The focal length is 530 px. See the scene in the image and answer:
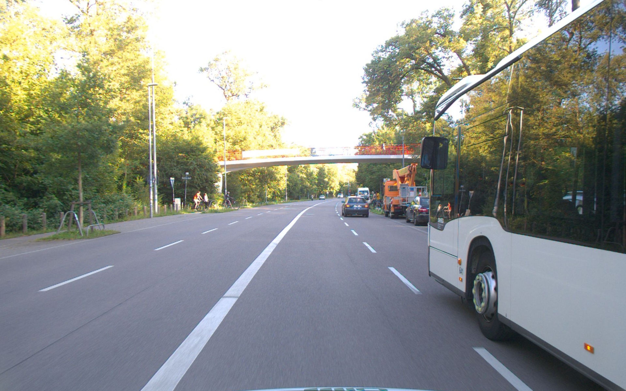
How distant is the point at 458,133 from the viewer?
24.2 feet

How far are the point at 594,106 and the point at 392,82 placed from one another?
39.3 meters

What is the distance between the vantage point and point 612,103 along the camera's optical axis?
5992mm

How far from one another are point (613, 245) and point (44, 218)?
25.1 m

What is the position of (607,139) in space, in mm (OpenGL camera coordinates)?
(4169, 729, -7589)

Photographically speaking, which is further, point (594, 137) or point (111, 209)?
point (111, 209)

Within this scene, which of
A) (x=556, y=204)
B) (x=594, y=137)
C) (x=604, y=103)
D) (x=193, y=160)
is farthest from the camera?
(x=193, y=160)

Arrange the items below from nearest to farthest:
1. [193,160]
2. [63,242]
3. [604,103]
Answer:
[604,103]
[63,242]
[193,160]

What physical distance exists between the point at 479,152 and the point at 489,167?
214 mm

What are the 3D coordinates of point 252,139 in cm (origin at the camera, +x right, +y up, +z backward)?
(-963, 740, -7784)

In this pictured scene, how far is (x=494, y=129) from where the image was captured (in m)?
5.88

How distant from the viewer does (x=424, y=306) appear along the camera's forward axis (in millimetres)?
7304

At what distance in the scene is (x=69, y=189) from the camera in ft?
82.5

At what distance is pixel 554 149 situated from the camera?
4276 millimetres

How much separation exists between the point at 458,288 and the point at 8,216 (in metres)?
20.0

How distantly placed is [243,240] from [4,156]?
14.2 meters

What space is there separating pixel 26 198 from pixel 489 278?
24.5 m

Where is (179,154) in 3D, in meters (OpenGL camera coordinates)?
(-15.35, 3.96, -58.13)

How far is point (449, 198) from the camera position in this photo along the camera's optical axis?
7.24 meters

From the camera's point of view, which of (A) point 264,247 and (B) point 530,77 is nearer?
(B) point 530,77

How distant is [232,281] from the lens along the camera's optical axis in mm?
9144

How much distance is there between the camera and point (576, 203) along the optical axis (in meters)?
5.05

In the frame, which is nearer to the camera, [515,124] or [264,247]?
[515,124]
